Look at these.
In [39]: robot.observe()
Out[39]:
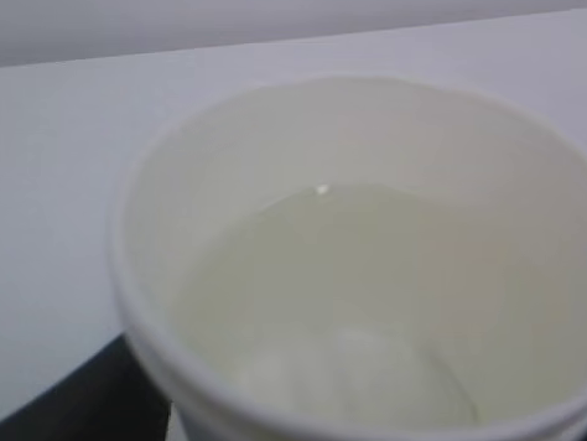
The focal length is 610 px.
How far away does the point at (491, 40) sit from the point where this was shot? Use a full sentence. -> The camera is separated from the point at (491, 40) by 34.7 cm.
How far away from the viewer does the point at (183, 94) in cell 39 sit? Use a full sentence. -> The point at (183, 94) in cell 39 sits 29.3 cm from the camera.
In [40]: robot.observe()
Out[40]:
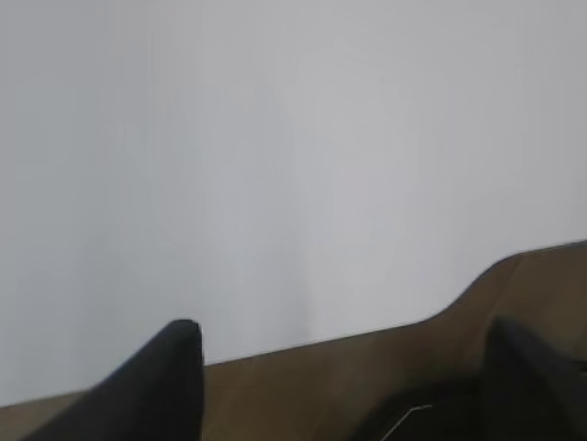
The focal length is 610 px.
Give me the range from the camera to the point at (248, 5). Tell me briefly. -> The scene depth at the point at (248, 5) is 35.6 cm.
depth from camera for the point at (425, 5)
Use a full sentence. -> Looking through the camera, the point at (425, 5) is about 35.3 cm away.
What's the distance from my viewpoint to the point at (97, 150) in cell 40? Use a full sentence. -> The camera is separated from the point at (97, 150) in cell 40 by 34.2 cm.
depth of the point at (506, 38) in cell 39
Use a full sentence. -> The camera sees the point at (506, 38) in cell 39 at a depth of 34.9 cm.
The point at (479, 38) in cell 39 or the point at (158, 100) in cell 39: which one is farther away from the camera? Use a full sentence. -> For the point at (479, 38) in cell 39 versus the point at (158, 100) in cell 39, the deeper object is the point at (479, 38) in cell 39.
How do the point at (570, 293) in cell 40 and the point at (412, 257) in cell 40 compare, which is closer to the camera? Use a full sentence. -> Between the point at (570, 293) in cell 40 and the point at (412, 257) in cell 40, the one closer to the camera is the point at (412, 257) in cell 40.
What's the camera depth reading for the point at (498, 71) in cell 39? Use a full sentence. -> The range from the camera to the point at (498, 71) in cell 39 is 31.6 cm.
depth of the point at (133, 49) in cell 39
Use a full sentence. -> From the lens, the point at (133, 49) in cell 39 is about 35.1 cm away.
